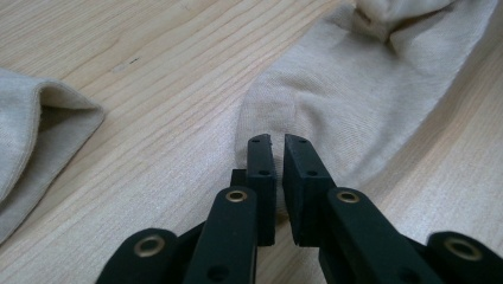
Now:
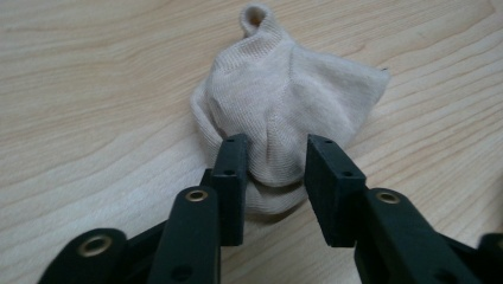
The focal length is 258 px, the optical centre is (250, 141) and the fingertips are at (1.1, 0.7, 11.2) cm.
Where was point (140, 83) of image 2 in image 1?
out of view
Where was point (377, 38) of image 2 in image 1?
[136, 26]
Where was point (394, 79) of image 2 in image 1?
[145, 68]
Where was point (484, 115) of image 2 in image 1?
[237, 78]
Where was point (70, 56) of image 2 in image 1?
out of view
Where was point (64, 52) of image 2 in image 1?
out of view
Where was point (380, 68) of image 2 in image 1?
[131, 59]
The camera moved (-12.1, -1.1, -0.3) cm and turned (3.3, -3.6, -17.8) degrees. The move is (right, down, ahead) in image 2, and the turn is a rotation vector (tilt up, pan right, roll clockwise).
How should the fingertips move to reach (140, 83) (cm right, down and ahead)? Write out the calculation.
In image 1: out of view, so can't triangulate
Depth by eye ≈ 13.4 cm
Right of the camera = (x - centre x) · depth / focal length = (140 - 250) · 13.4 / 258 = -5.7 cm
Down from the camera = (y - centre y) · depth / focal length = (83 - 141) · 13.4 / 258 = -3.0 cm
Offset = (right, down, depth) - fingertips = (-5.7, -3.0, 13.4) - (1.1, 0.7, 11.2) = (-6.8, -3.7, 2.2) cm
Between the fingers? no
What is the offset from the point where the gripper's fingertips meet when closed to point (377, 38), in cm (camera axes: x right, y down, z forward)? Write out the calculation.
In image 1: (136, 26)
Lens distortion: small
Corrected for the turn = (136, 26) rotated by (-3.3, 3.6, 17.8) degrees = (193, 20)
Disparity in x = 193 - 377 = -184 px
Pixels from centre = 193 - 250 = -57 px
Depth = (focal length · move right - pixels from centre · move ahead) / disparity = (258 · (-12.1) - (-57) · (-0.3)) / (-184) = (-3121.8 - 17.1) / (-184) = -3138.9 / (-184) = 17.1 cm
Right of the camera ≈ 8.6 cm
Down from the camera ≈ -6.9 cm
Offset = (right, down, depth) - fingertips = (8.6, -6.9, 17.1) - (1.1, 0.7, 11.2) = (7.5, -7.6, 5.9) cm
Between the fingers? no
